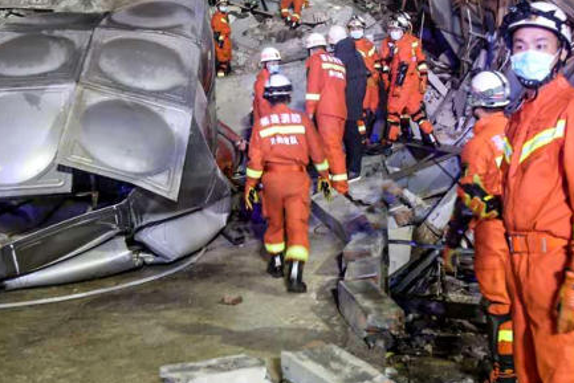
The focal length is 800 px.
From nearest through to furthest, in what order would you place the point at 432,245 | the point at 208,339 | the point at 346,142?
the point at 208,339, the point at 432,245, the point at 346,142

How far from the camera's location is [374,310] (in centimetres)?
525

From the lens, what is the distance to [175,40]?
287 inches

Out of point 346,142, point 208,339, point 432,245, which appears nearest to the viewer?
point 208,339

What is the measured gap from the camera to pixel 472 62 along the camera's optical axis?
11.4 meters

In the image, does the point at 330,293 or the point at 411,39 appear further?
the point at 411,39

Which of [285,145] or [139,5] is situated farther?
[139,5]

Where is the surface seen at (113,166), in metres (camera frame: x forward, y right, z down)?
(6.23, -1.34, -0.20)

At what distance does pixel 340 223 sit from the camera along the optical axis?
24.4 feet

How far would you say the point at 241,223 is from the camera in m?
8.53

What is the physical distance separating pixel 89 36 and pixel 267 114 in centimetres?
183

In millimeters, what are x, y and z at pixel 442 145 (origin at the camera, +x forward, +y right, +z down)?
(10382, 2016, -609)

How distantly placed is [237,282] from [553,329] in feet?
13.6

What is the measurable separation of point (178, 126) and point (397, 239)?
2065 millimetres

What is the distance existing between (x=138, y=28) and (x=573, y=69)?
5.53 metres

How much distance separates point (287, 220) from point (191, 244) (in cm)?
139

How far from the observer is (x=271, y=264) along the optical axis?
6848 millimetres

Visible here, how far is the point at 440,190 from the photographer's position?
9.17m

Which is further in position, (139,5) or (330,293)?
(139,5)

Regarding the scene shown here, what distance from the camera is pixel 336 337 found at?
535 cm

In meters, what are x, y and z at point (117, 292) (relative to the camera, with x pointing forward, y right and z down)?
(6.72, -1.38, 0.81)

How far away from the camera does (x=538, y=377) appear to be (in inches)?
117

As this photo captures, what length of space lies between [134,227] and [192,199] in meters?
0.55
